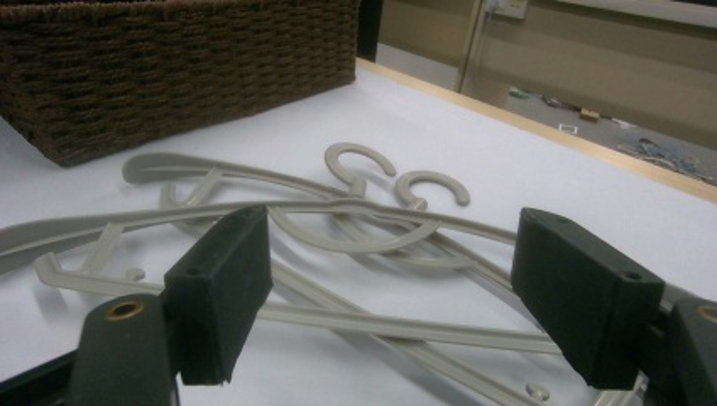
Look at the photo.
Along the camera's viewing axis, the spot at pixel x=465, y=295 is 234 millimeters out.
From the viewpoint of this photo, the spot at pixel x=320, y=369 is 188 millimeters away.
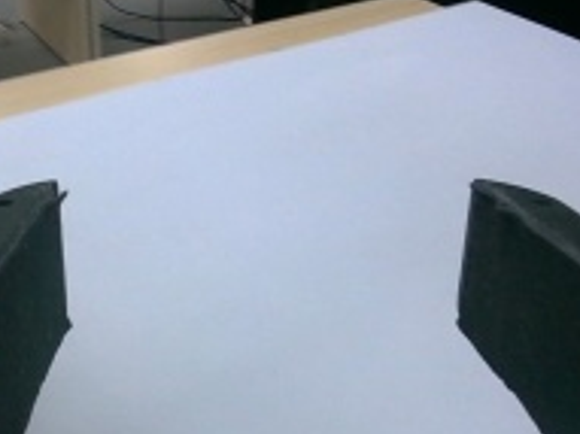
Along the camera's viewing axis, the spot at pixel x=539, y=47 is 647 millimeters out.
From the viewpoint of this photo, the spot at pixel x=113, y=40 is 1904 millimeters away.
